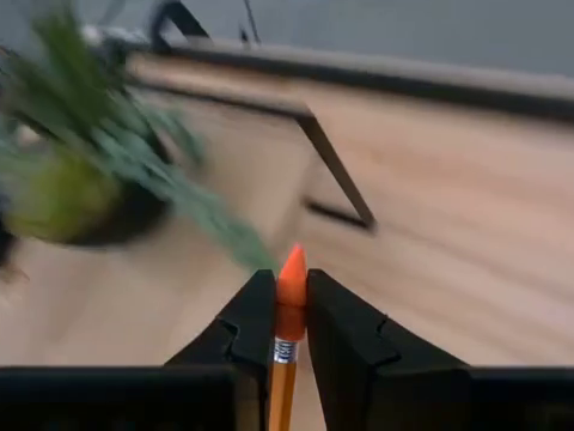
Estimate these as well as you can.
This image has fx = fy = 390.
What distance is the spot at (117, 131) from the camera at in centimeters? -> Looks like 21.6 cm.
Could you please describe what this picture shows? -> A black gripper holds a pencil with an orange eraser cap above a blurry, light wood-like surface, with a green plant-like object and a dark angular frame in the background.
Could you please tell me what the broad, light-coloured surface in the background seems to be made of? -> It seems to be made of wood.
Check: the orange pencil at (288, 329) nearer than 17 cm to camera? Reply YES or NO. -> YES
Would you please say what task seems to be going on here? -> The gripper seems to be picking up or moving a pencil.
